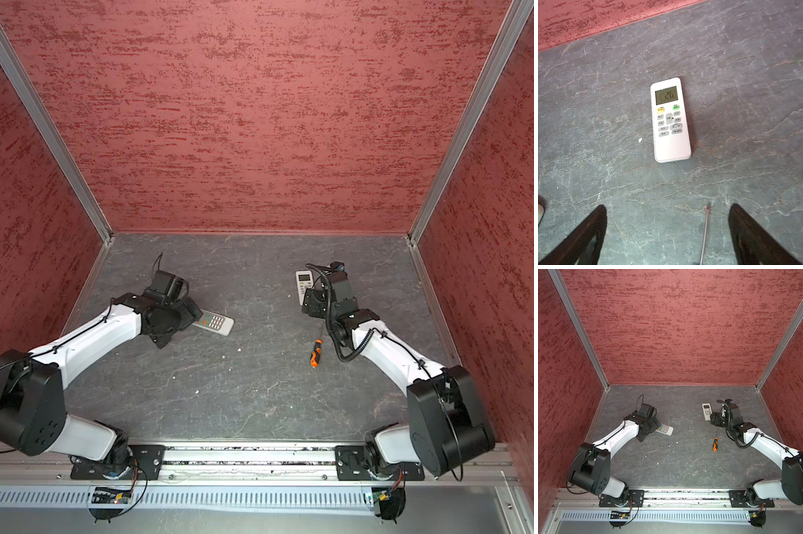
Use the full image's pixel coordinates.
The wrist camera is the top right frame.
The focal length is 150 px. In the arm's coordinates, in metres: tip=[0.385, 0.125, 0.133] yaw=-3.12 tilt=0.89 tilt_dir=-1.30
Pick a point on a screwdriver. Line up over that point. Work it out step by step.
Screwdriver: at (705, 234)
Spot straight below the gripper: (690, 202)
Offset right in the picture: about 0.015 m
Offset up in the picture: about -0.033 m
Picture right, in the arm's axes = (cos(yaw), sin(yaw)) = (cos(-3.12), sin(-3.12)) = (-1.000, -0.022)
Picture up, in the arm's axes = (-sin(yaw), cos(yaw)) = (0.022, -1.000)
Move = offset right * picture right + offset up * picture up = 0.015 * (-1.000, -0.022) + (-0.033) * (0.022, -1.000) = (-0.016, 0.033) m
New position = tip + move = (0.385, 0.125) + (-0.016, 0.033) = (0.369, 0.158) m
Distance to move = sqrt((-0.016)^2 + 0.033^2) = 0.037 m
Lined up before the move (within 0.02 m)? 0.037 >= 0.02, so no
